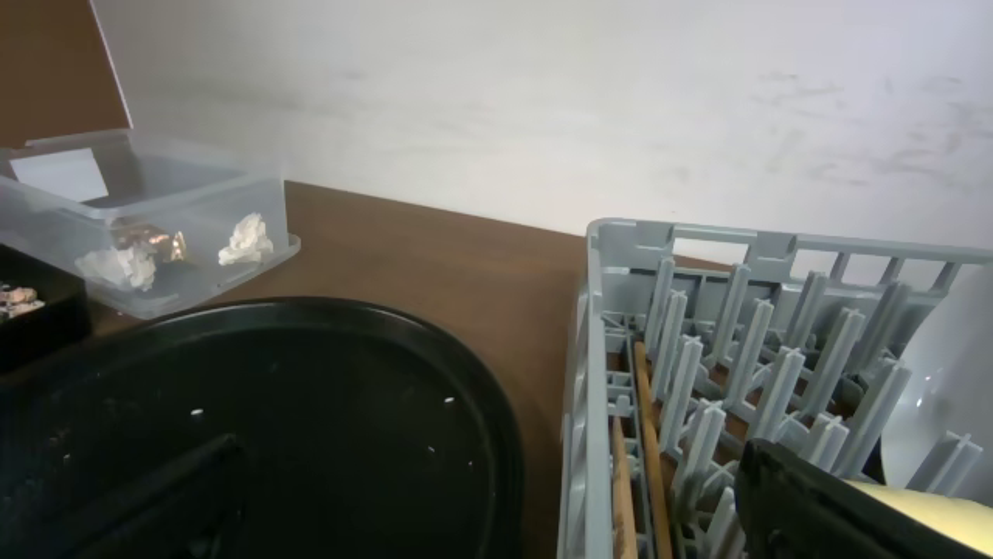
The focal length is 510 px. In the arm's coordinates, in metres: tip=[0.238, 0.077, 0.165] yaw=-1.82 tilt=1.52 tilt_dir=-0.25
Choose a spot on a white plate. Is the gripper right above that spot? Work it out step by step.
White plate: pixel (947, 401)
Going straight down, the gripper lands: below the image
Offset right in the image ≈ 0.257 m
Offset up in the image ≈ 0.150 m
Image right, in the arm's axes = (cos(yaw), sin(yaw)) = (cos(-1.82), sin(-1.82)) = (-0.247, -0.969)
Image up, in the arm's axes = (-sin(yaw), cos(yaw)) = (0.969, -0.247)
Move = offset right * image right + offset up * image up = 0.257 * (-0.247, -0.969) + 0.150 * (0.969, -0.247) = (0.082, -0.286) m
Target = tip + move = (0.238, 0.077) + (0.082, -0.286) = (0.320, -0.209) m
Distance to move = sqrt(0.082^2 + (-0.286)^2) = 0.298 m
Lined up (within 0.02 m)? 0.298 >= 0.02, so no
